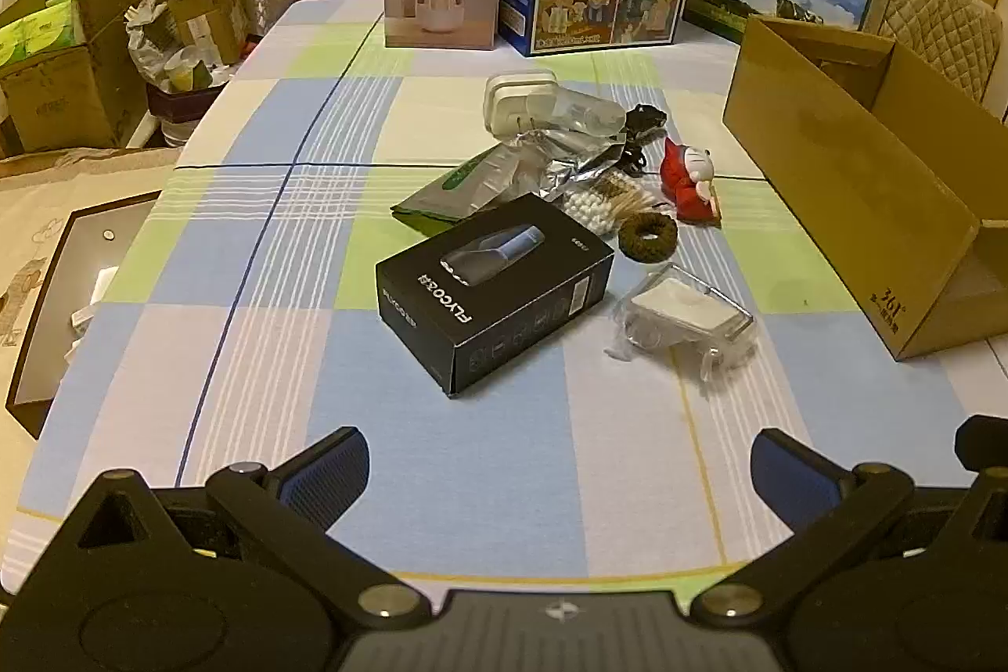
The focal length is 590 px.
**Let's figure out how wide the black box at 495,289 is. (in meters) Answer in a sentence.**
A gripper closing on the black box at 495,289 needs an opening of about 0.088 m.

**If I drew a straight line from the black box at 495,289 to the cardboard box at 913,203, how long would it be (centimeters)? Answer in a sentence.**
The cardboard box at 913,203 lies at a distance from the black box at 495,289 of about 28.0 cm.

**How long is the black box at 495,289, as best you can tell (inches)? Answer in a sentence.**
The true length of the black box at 495,289, not its pixel size, is 5.2 in.

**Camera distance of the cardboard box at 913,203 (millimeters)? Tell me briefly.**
The cardboard box at 913,203 sits 340 mm from the camera.

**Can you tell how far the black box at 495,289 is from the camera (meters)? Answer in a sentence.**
Measured from the camera, the black box at 495,289 is 0.324 m away.

